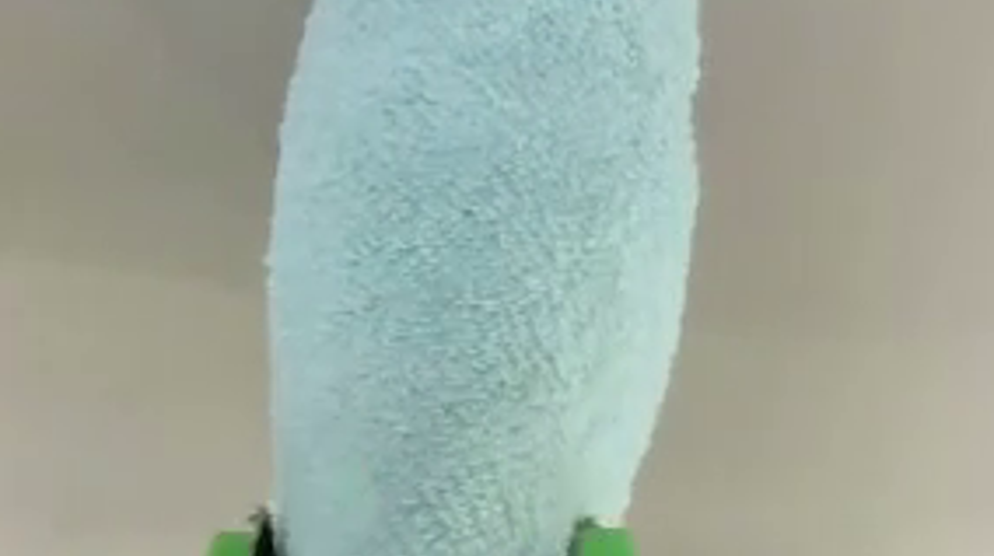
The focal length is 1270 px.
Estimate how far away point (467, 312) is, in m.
0.13
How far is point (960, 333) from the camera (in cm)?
31.1
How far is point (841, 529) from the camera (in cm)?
32.9
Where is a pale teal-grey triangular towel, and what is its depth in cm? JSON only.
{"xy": [488, 239], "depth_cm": 13.4}
